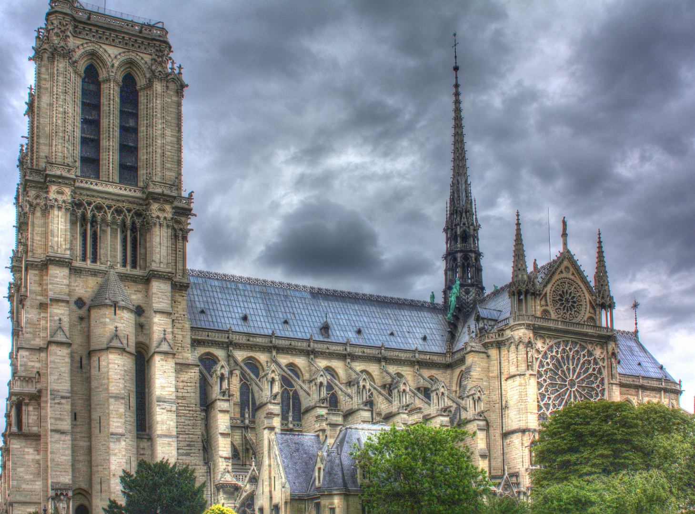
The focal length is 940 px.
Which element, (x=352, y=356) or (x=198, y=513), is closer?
(x=198, y=513)

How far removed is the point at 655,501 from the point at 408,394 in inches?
889

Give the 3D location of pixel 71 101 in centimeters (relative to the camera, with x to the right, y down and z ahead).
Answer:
(-2032, -1148, 6906)

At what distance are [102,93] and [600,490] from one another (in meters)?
45.8

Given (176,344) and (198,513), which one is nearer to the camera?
(198,513)

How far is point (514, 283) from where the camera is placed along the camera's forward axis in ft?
251

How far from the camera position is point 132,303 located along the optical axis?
66125 mm

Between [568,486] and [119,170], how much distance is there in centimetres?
3975

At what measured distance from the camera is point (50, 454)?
58125 mm

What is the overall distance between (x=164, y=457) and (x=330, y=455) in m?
13.0

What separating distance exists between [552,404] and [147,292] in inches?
1289

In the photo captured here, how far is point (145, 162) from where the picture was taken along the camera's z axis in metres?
71.3

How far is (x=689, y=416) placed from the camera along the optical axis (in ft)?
223

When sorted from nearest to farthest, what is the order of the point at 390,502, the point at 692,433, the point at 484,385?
1. the point at 390,502
2. the point at 692,433
3. the point at 484,385

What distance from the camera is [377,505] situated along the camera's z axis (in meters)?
50.9

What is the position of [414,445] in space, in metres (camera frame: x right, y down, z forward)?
(3.78, 10.64, 52.88)

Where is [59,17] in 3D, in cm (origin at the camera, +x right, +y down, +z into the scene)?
(-2139, -1780, 6969)

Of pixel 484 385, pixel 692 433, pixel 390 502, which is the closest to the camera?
pixel 390 502

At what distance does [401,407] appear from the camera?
228 ft

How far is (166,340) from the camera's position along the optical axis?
213 ft

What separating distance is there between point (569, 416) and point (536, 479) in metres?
5.01

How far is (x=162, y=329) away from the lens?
215 ft
